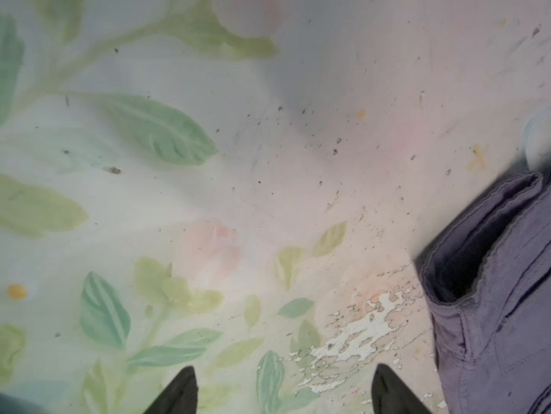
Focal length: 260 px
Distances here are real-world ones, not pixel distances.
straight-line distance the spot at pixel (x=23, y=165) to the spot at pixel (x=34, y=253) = 4.0 cm
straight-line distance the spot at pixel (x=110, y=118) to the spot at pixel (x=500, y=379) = 44.7 cm
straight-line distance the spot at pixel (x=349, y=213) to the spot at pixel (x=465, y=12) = 13.7 cm
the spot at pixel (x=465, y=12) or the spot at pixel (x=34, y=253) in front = The spot at pixel (x=34, y=253)
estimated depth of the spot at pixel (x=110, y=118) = 12.6 cm
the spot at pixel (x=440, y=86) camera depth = 17.5 cm
